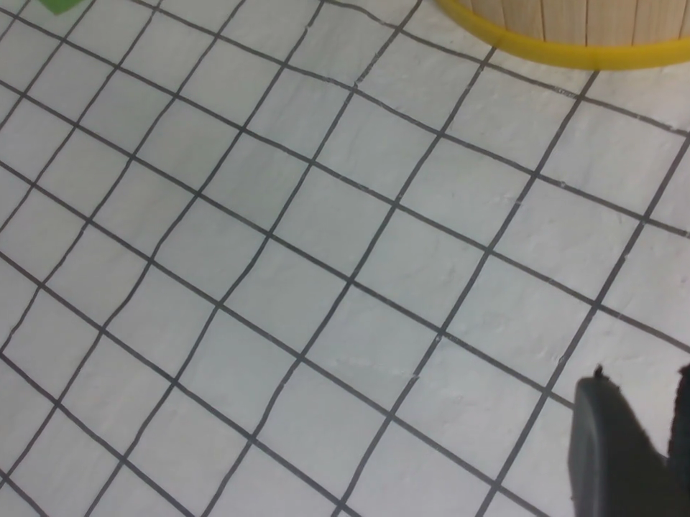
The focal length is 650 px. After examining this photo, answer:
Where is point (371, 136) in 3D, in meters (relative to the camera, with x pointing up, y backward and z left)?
(0.059, -0.315, -0.013)

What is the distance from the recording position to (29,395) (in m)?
0.33

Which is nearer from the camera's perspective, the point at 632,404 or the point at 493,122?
the point at 632,404

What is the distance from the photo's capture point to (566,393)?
24.6 centimetres

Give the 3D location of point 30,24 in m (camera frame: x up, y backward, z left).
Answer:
(0.145, -0.423, 0.194)

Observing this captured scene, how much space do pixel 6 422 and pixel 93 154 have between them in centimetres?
14.5

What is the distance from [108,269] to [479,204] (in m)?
0.19

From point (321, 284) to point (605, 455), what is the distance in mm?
217

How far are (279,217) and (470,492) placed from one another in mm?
152

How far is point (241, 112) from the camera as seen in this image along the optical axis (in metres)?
0.35

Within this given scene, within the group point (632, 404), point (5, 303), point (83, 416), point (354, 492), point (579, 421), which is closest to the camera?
point (579, 421)

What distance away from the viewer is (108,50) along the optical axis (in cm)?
39.3

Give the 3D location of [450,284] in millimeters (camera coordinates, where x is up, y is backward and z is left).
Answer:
(-11, -277, -45)

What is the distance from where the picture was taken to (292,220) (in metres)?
0.31

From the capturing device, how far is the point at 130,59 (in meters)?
0.39

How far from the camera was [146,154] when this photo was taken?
0.36m

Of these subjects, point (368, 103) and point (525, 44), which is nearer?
point (525, 44)

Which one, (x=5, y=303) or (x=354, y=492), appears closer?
(x=354, y=492)

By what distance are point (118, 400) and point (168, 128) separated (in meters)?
0.14

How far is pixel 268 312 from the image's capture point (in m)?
0.30

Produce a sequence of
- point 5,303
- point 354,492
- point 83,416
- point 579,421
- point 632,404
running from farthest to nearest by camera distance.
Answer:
1. point 5,303
2. point 83,416
3. point 354,492
4. point 632,404
5. point 579,421

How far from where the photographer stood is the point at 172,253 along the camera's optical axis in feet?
1.08
